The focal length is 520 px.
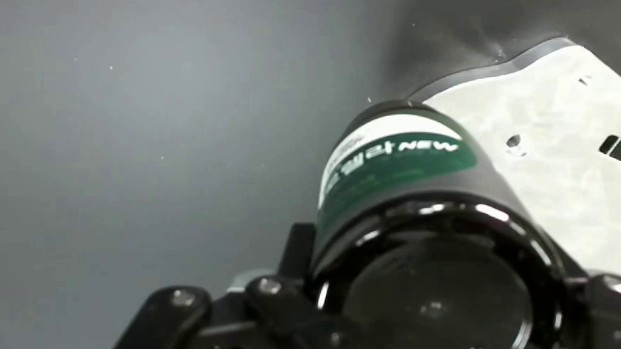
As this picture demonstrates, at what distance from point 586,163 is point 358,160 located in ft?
0.655

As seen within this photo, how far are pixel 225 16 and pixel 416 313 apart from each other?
21.5 cm

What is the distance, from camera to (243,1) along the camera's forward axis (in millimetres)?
286

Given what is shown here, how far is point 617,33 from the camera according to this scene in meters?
0.280

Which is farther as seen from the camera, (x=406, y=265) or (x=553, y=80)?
(x=553, y=80)

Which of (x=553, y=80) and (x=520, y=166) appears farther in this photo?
(x=520, y=166)

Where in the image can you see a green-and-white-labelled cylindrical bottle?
(407, 151)

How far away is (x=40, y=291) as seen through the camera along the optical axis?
39.3 cm

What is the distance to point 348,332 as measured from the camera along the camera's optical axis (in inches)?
3.75

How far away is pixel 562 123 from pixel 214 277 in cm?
24.9

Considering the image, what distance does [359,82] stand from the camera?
0.302 meters

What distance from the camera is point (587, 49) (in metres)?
0.267

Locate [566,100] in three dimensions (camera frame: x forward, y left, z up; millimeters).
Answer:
(279, -137, 39)

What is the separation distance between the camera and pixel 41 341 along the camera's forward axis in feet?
1.370

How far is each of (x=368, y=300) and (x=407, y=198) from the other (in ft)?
0.090

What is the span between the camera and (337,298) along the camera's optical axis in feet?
0.425

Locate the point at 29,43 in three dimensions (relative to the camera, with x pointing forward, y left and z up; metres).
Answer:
(0.305, 0.160, 0.075)

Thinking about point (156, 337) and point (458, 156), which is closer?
point (156, 337)
